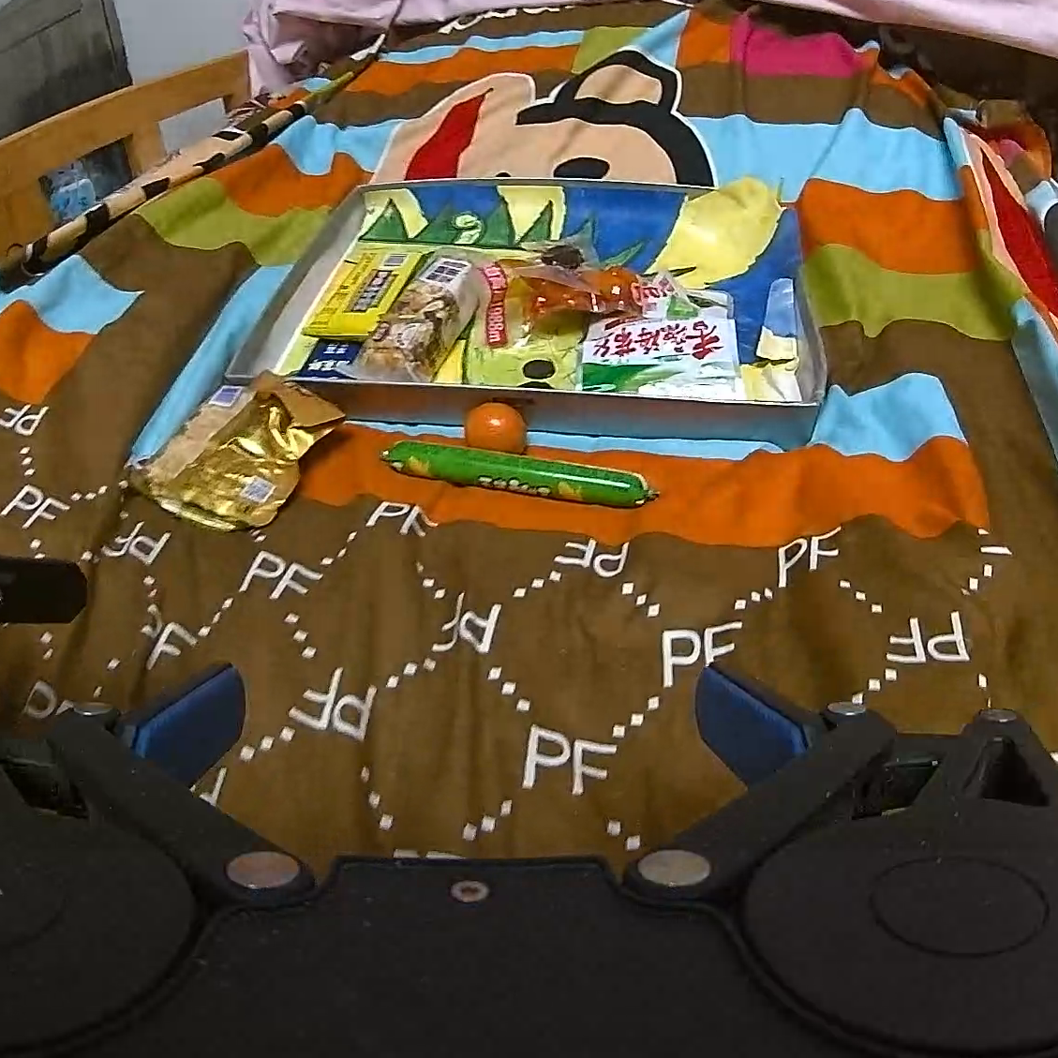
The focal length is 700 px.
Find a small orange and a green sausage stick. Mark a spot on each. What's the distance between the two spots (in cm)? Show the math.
Small orange: at (496, 425), depth ≈ 36.7 cm
Green sausage stick: at (469, 468), depth ≈ 36.0 cm
Difference in the image plane ≈ 2.6 cm
Depth difference = 36.7 - 36.0 = 0.7 cm
Distance = √(difference in the image plane² + depth difference²) = √(2.6² + 0.7²) = 2.7 cm
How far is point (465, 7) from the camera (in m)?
0.71
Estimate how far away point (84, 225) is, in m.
0.54
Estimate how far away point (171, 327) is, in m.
0.44
